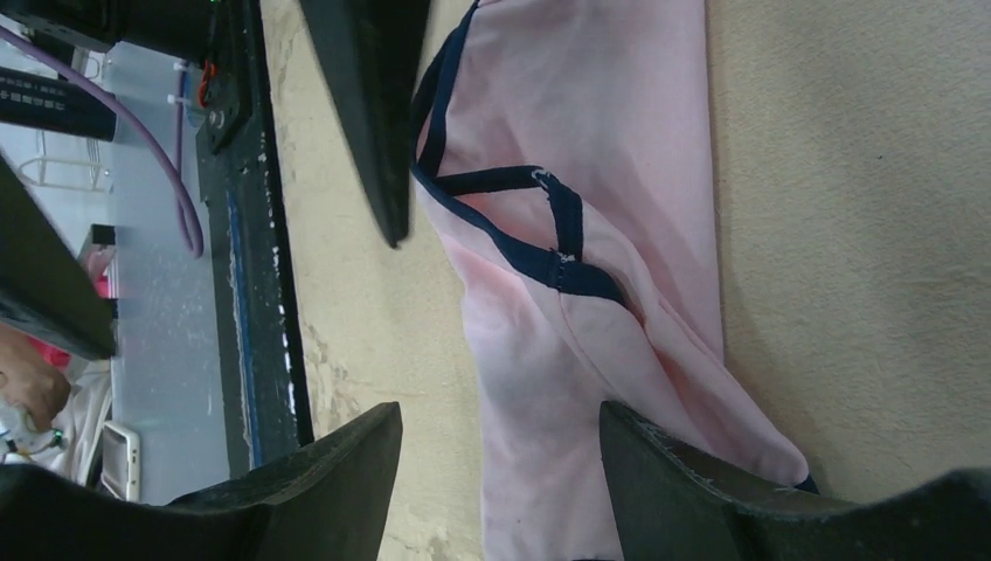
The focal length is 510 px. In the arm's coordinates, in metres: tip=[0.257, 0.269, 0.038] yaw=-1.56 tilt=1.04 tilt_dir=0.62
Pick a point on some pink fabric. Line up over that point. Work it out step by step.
Pink fabric: pixel (580, 102)
Where the gripper would land: (539, 402)
Error right in the picture ≈ 0.012 m
Error up in the picture ≈ 0.096 m
Picture right, in the arm's axes = (cos(yaw), sin(yaw)) = (cos(-1.56), sin(-1.56)) = (0.011, -1.000)
Picture up, in the arm's axes = (-sin(yaw), cos(yaw)) = (1.000, 0.011)
Move = error right × picture right + error up × picture up = 0.012 × (0.011, -1.000) + 0.096 × (1.000, 0.011) = (0.096, -0.011) m
Target = tip + move = (0.257, 0.269) + (0.096, -0.011) = (0.353, 0.258) m
Length of the move = √(0.096² + (-0.011)²) = 0.097 m
Lined up before moving (within 0.02 m)? 0.097 ≥ 0.02, so no
